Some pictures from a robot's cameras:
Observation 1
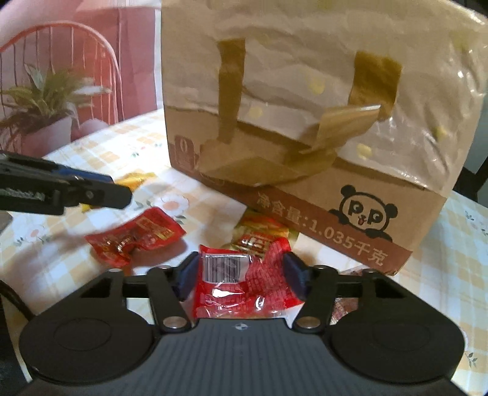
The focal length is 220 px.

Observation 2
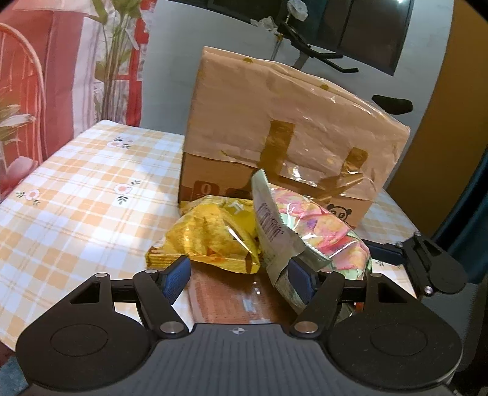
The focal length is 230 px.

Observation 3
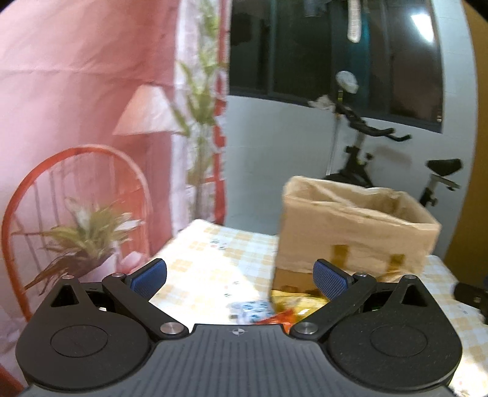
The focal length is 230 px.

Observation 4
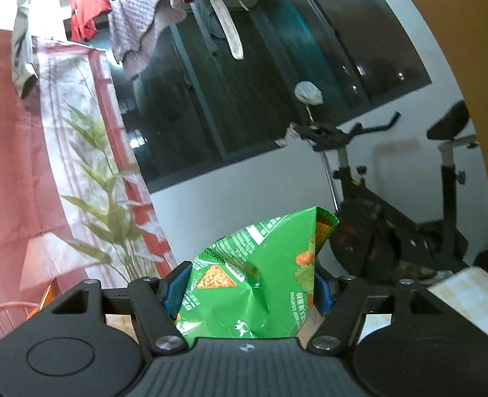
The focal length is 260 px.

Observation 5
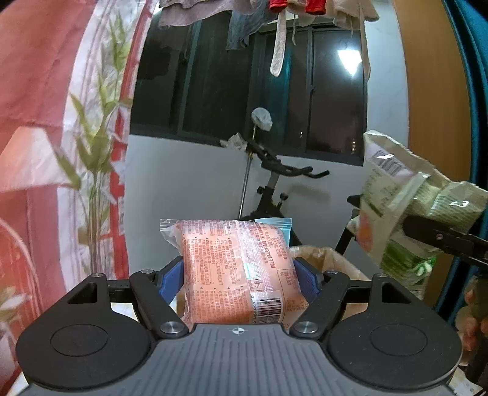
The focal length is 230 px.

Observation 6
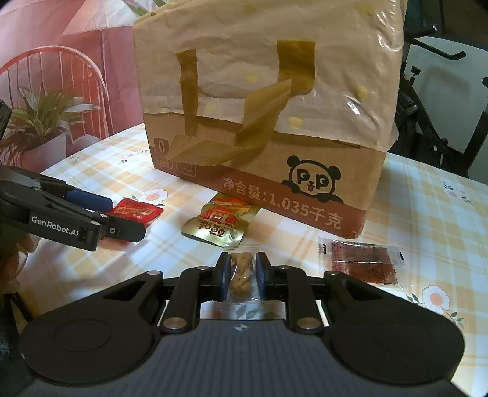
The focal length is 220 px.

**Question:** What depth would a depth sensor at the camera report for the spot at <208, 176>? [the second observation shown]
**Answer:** 30.1 cm

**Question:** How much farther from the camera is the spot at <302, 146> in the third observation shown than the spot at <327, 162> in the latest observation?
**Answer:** 142.6 cm

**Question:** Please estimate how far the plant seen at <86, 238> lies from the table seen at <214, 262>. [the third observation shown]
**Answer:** 31.6 cm

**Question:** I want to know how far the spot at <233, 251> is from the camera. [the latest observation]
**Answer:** 18.9 cm

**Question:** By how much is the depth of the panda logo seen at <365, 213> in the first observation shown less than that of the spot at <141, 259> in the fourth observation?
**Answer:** 72.1 cm

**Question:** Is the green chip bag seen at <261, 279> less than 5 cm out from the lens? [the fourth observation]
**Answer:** no

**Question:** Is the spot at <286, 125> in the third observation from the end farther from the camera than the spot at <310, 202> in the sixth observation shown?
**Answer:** yes

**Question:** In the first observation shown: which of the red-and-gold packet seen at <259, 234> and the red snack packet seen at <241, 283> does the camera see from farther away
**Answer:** the red-and-gold packet

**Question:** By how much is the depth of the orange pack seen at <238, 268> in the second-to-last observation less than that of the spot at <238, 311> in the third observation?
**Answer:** 28.4 cm

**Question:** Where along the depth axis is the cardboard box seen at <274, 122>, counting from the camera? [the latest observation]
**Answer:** 16.4 cm

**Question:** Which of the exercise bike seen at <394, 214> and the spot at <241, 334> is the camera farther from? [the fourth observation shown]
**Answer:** the exercise bike seen at <394, 214>

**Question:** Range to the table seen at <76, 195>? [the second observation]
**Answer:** 29.1 cm

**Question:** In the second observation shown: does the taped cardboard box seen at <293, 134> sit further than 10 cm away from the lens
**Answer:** yes

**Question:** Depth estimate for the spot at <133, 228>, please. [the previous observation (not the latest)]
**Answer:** 113.1 cm

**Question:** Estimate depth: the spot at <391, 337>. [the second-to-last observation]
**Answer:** 4.7 cm

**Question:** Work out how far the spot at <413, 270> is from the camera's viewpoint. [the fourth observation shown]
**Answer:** 123.1 cm

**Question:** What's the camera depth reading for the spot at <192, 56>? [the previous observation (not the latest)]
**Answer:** 132.1 cm

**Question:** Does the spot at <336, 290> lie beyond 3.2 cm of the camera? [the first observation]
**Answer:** yes

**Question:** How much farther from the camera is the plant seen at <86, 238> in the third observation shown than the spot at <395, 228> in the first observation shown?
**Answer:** 24.0 cm

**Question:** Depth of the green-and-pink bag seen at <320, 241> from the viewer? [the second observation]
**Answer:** 15.9 cm

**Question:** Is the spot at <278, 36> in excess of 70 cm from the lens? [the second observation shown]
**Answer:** yes

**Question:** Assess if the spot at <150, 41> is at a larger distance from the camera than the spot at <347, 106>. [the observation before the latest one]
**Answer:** no

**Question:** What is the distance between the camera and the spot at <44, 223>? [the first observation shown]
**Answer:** 19.7 cm

